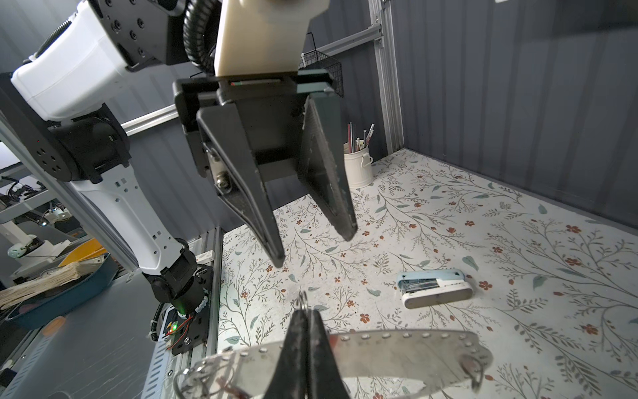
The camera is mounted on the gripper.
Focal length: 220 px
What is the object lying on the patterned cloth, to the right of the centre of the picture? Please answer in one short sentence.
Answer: It is a stapler.
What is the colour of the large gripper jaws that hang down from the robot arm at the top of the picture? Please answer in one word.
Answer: Black
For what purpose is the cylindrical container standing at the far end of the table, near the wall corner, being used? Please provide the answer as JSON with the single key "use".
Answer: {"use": "holding pens, brushes or similar slender items"}
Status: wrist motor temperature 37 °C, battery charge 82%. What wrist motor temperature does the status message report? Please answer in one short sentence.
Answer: The reported wrist motor temperature is 37 °C.
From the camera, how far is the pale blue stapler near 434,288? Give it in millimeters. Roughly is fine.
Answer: 356 mm
